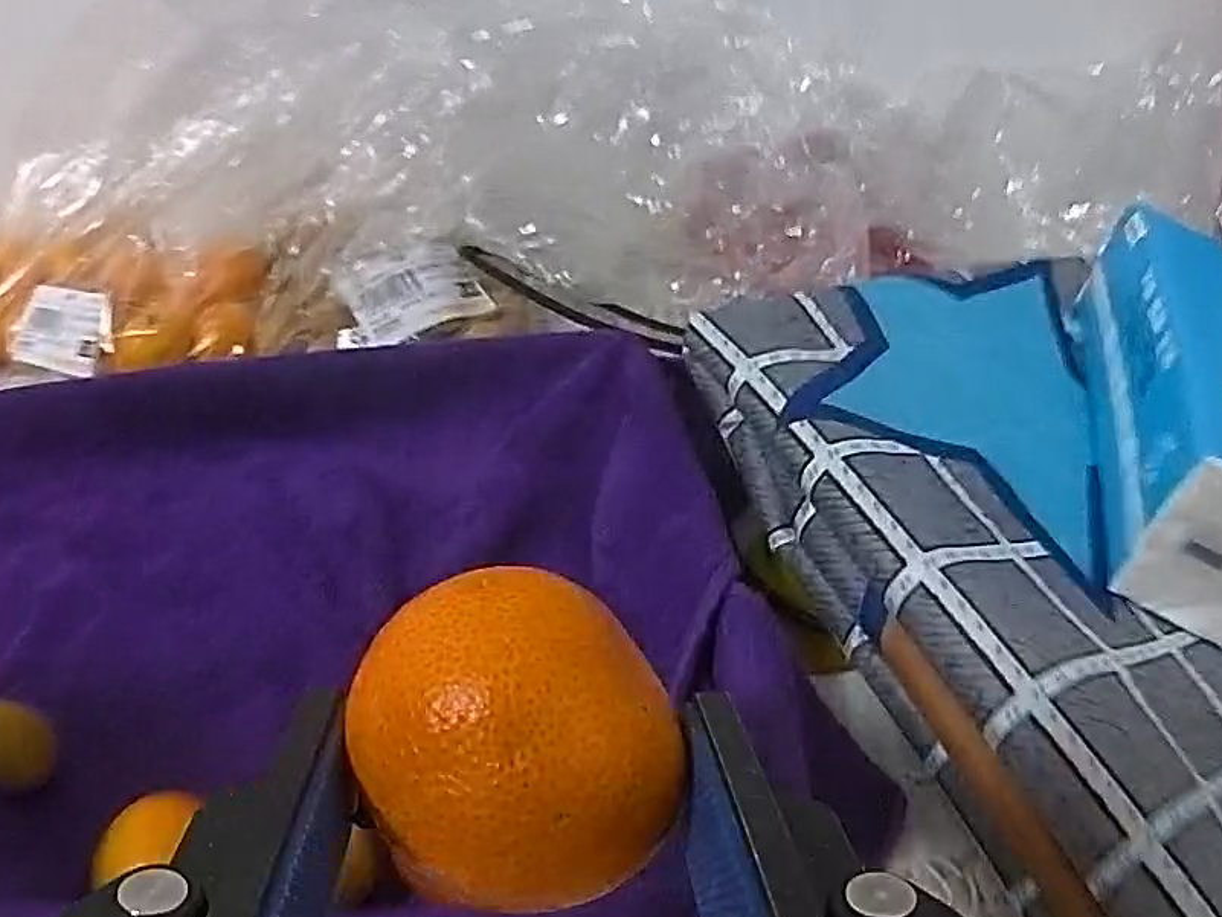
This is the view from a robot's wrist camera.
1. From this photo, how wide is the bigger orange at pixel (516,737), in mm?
38
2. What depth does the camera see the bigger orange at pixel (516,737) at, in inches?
3.9
